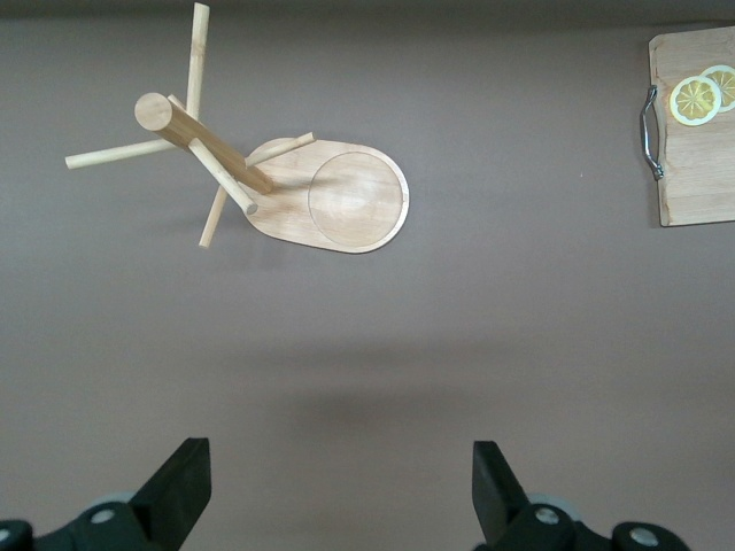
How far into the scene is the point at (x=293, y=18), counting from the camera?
~55.7 centimeters
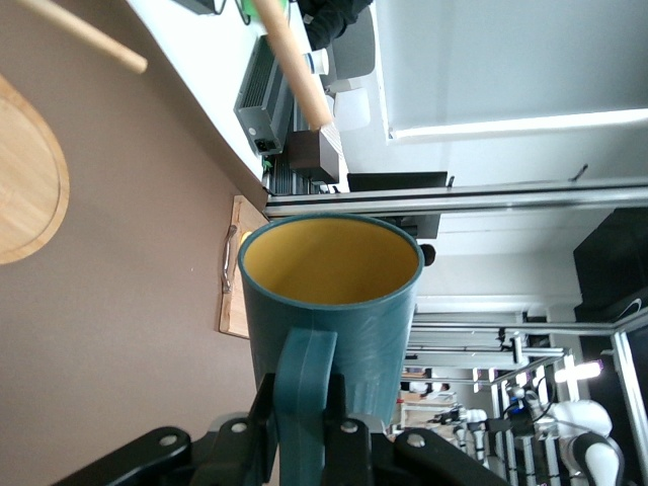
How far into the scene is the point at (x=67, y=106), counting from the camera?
~35.2 centimeters
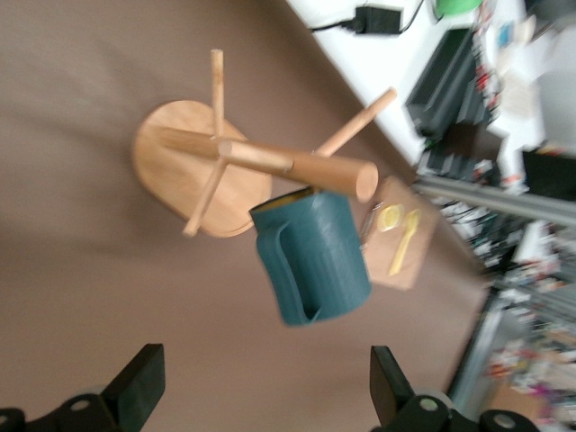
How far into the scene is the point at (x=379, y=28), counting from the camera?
~58.8 centimeters
